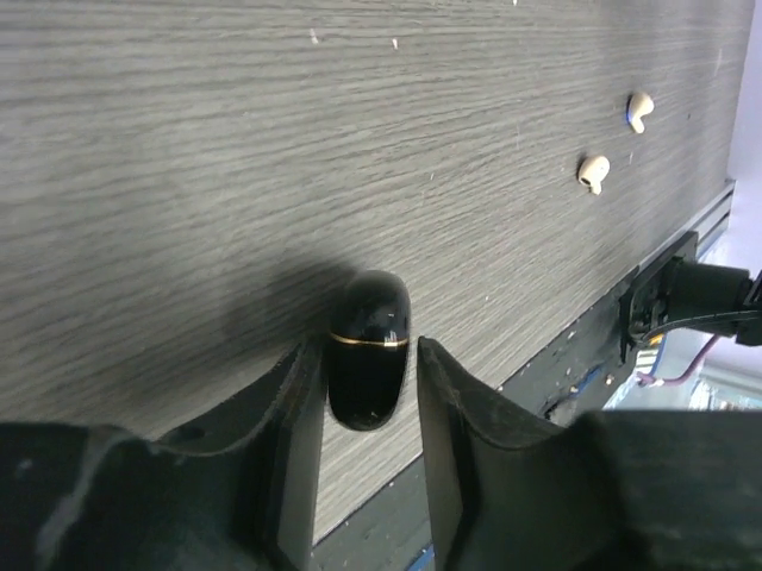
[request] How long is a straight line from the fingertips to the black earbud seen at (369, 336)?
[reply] approx. 2.7 cm
